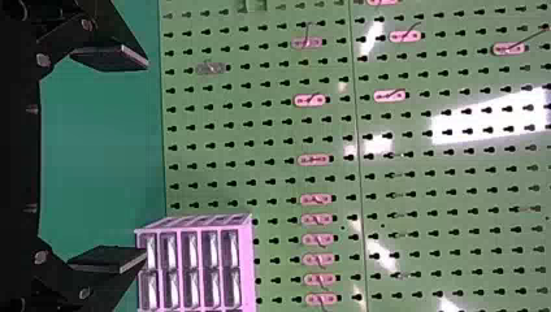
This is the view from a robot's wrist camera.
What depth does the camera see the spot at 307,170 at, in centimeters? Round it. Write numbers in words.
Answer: seventy-one centimetres
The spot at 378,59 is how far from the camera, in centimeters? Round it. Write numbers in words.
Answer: seventy-three centimetres
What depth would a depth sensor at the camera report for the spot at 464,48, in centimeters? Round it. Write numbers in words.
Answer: seventy centimetres
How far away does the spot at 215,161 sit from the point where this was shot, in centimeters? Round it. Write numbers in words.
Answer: seventy-one centimetres
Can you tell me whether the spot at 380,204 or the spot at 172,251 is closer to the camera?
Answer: the spot at 172,251
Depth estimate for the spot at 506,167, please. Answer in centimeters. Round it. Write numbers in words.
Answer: sixty-eight centimetres
